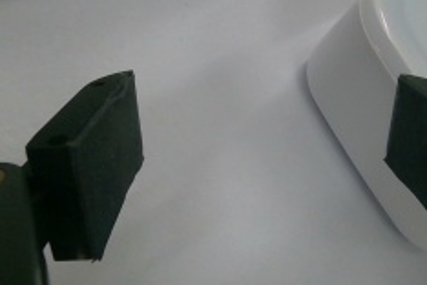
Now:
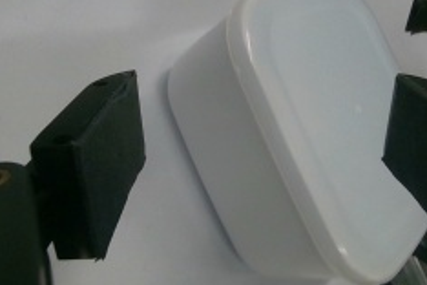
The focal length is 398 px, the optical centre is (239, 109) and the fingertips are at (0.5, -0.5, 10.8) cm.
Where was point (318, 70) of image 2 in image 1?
out of view
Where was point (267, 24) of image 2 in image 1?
out of view
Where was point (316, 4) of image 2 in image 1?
out of view
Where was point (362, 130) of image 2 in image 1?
out of view
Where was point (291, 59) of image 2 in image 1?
out of view
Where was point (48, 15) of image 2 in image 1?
[198, 33]
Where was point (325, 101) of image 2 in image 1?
out of view
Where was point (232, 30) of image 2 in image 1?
[365, 11]
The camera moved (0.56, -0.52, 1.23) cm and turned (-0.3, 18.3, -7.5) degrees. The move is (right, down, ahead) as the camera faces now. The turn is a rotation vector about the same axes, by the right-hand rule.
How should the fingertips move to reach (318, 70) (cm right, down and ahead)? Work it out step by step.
Match in image 1: out of view, so can't triangulate
Estimated depth ≈ 16.5 cm
Right of the camera = (x - centre x) × depth / focal length = (318 - 239) × 16.5 / 398 = 3.3 cm
Down from the camera = (y - centre y) × depth / focal length = (70 - 109) × 16.5 / 398 = -1.6 cm
Offset = (right, down, depth) - fingertips = (3.3, -1.6, 16.5) - (0.5, -0.5, 10.8) = (2.8, -1.1, 5.7) cm
Would the fingertips close on that exact spot? no
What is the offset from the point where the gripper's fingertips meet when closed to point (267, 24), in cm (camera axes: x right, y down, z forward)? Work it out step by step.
Match in image 1: out of view, so can't triangulate
Estimated depth ≈ 15.2 cm
Right of the camera = (x - centre x) × depth / focal length = (267 - 239) × 15.2 / 398 = 1.1 cm
Down from the camera = (y - centre y) × depth / focal length = (24 - 109) × 15.2 / 398 = -3.2 cm
Offset = (right, down, depth) - fingertips = (1.1, -3.2, 15.2) - (0.5, -0.5, 10.8) = (0.6, -2.7, 4.4) cm
Would the fingertips close on that exact spot? no
